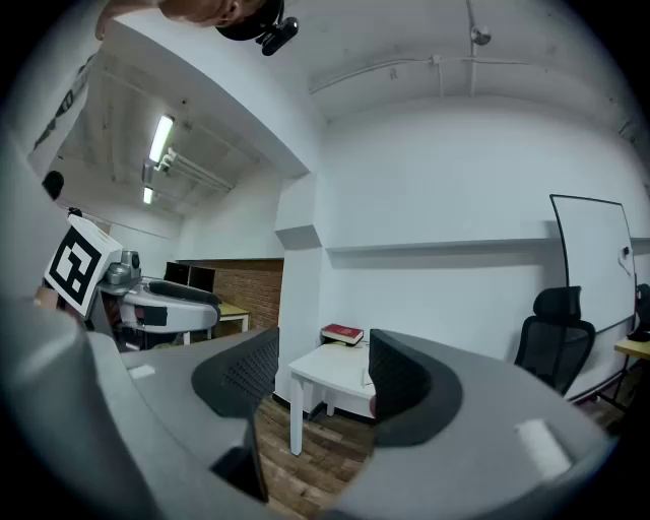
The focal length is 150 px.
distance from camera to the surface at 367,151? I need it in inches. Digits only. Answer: 44.5
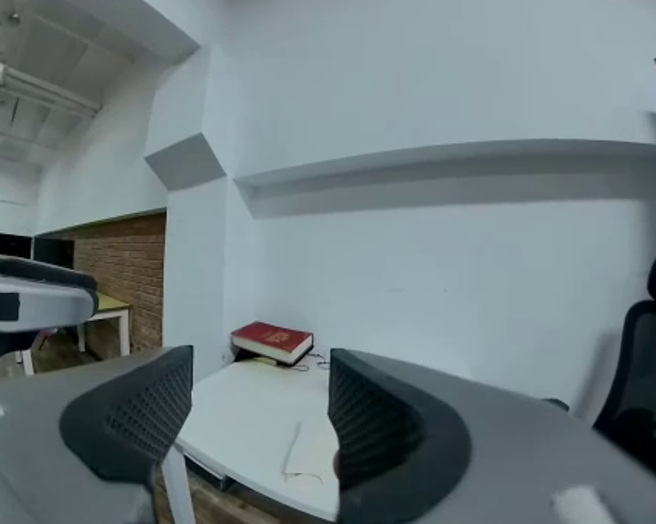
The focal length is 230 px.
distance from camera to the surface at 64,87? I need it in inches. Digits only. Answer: 42.9
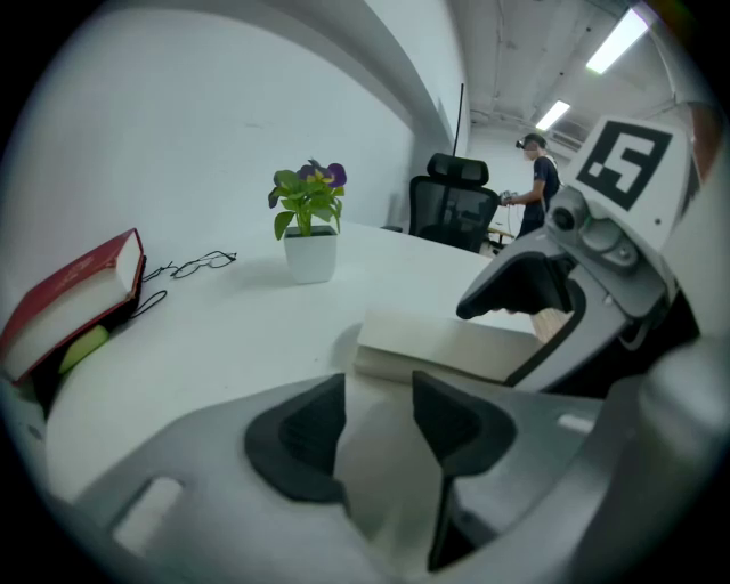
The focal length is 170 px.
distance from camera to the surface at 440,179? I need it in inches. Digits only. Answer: 32.0
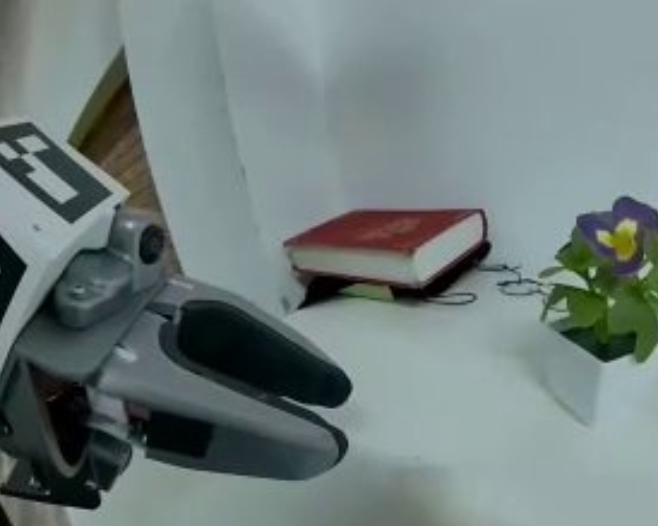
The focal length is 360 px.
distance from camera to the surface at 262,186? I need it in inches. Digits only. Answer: 23.6
